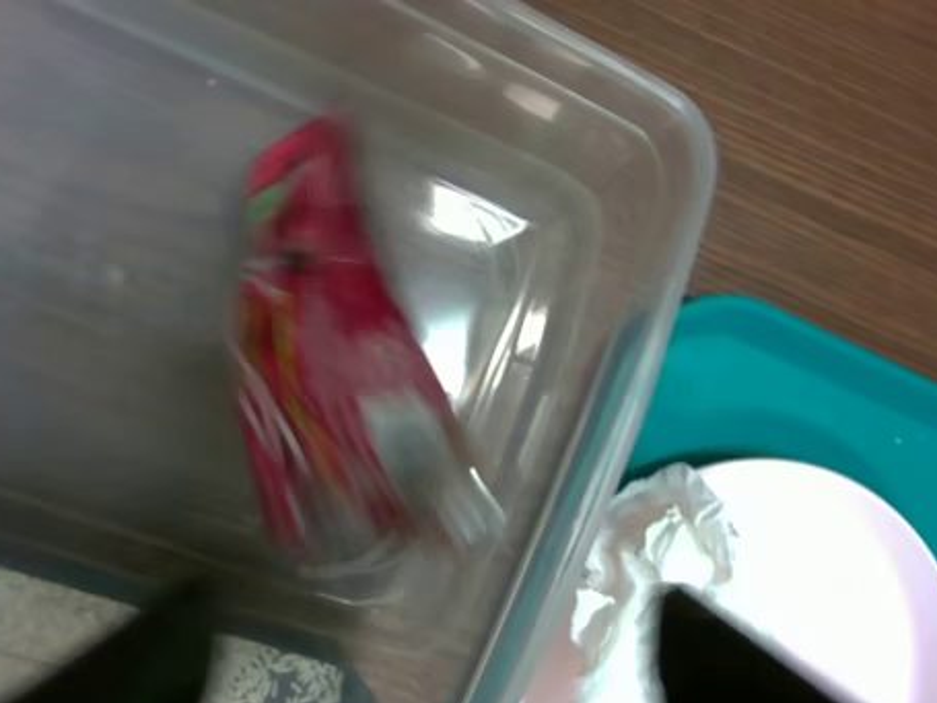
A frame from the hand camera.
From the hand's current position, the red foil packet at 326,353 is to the left.
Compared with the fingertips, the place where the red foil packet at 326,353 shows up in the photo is higher.
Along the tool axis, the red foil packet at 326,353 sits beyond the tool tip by 0.130m.
